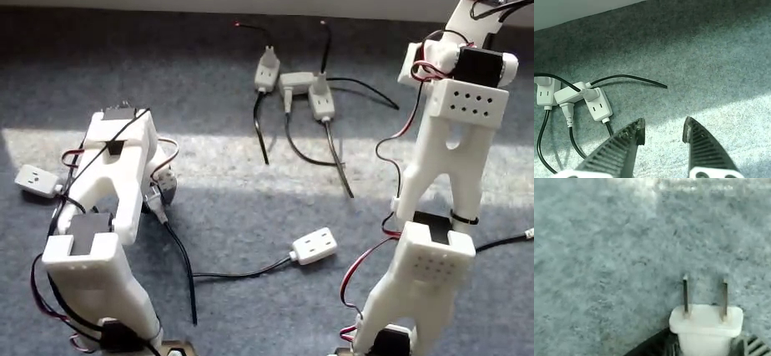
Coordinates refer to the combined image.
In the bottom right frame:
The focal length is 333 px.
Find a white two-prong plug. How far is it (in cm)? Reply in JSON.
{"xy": [706, 326], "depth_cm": 11.2}
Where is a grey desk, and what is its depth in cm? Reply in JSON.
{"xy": [572, 224], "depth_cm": 10.4}
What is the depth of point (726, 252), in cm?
10.5
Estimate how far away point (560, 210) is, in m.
0.101
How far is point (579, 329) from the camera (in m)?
0.129
